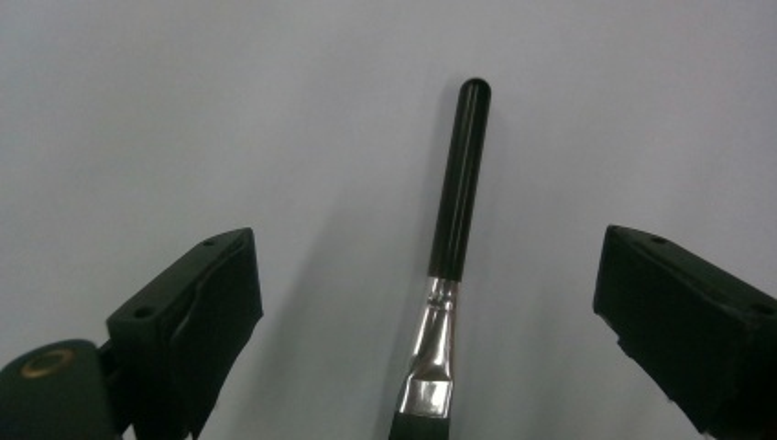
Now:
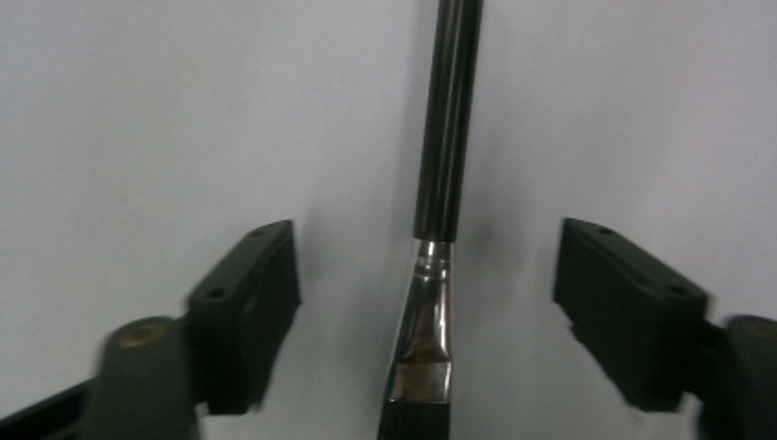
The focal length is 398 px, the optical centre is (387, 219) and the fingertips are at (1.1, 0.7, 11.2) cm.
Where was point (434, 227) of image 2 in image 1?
[446, 268]
